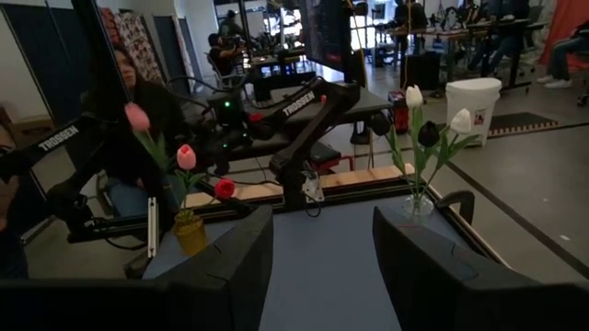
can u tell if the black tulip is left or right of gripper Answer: right
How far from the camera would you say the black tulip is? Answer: 19.1 in
